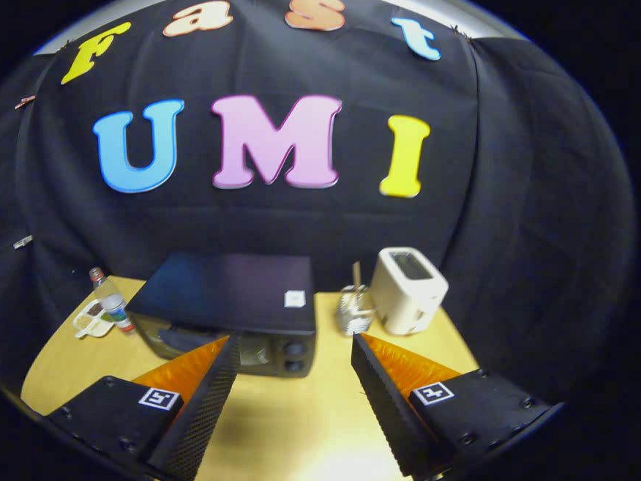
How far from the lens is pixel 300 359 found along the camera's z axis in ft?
1.115

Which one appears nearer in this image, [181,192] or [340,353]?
[340,353]

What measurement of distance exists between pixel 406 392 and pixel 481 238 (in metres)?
0.988

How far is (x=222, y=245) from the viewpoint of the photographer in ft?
2.384

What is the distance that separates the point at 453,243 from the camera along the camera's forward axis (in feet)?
3.002

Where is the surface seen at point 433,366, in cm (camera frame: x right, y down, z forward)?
(5.8, 7.1, 9.0)

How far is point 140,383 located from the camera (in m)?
0.060

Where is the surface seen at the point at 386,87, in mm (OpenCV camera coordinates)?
(229, -553, 573)

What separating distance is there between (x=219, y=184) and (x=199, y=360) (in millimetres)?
639

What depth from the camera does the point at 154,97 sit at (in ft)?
1.441

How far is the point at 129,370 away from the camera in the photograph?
290mm

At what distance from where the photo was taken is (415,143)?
66.6cm

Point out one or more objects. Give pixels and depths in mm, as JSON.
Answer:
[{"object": "black toaster oven", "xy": [231, 293], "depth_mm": 377}, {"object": "plastic bottle", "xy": [111, 302], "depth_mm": 334}, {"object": "white pop-up toaster", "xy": [408, 291], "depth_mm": 462}, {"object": "door handle", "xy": [189, 335], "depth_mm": 292}]

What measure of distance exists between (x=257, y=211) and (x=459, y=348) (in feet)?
2.402

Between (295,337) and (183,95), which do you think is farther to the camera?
(183,95)

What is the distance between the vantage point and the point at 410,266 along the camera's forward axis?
594mm

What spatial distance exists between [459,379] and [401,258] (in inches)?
23.17

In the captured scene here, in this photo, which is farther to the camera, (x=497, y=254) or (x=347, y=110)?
(x=497, y=254)
